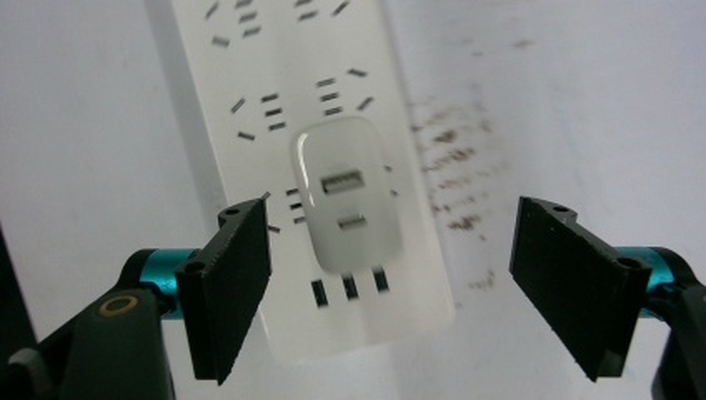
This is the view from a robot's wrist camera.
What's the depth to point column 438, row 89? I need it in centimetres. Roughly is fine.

Looks like 18 centimetres.

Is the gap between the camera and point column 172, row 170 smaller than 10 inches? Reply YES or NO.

YES

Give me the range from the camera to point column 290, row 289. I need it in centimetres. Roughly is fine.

16 centimetres, roughly.

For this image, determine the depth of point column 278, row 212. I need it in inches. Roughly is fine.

It's 6 inches away.

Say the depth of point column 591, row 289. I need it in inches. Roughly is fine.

The camera is 3 inches from point column 591, row 289.

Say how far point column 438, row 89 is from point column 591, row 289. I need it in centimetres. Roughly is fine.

~13 centimetres

